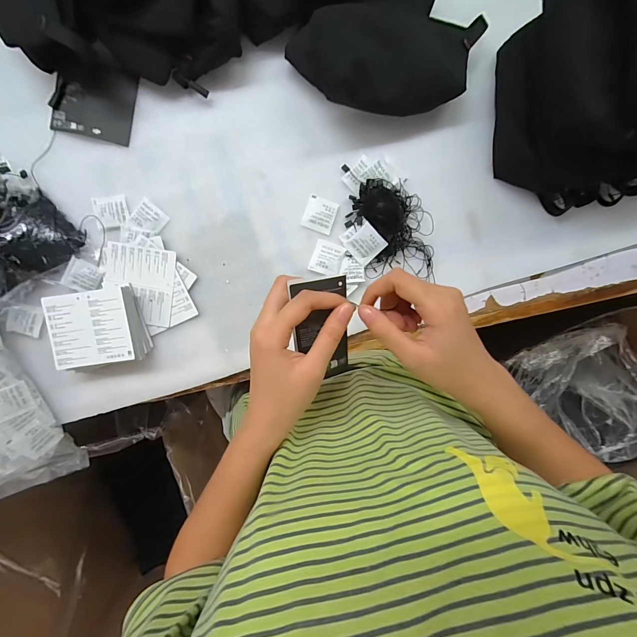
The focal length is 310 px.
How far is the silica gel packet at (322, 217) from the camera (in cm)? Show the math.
Endpoints: (325, 198), (314, 231)
Actual size ≈ 4.4 cm
Size in pixels = sqrt((325 - 314)^2 + (231 - 198)^2) = 35 px
Distance from the camera = focal length * actual size / size in pixels = 310 * 4.4 / 35 = 39.0 cm
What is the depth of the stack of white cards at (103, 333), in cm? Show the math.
Endpoints: (48, 335), (143, 319)
Actual size ≈ 12.2 cm
Size in pixels = sqrt((143 - 48)^2 + (335 - 319)^2) = 96 px
Distance from the camera = focal length * actual size / size in pixels = 310 * 12.2 / 96 = 39.4 cm
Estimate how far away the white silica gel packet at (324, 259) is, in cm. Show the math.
Endpoints: (332, 242), (321, 275)
Actual size ≈ 4.6 cm
Size in pixels = sqrt((332 - 321)^2 + (275 - 242)^2) = 35 px
Distance from the camera = focal length * actual size / size in pixels = 310 * 4.6 / 35 = 40.7 cm
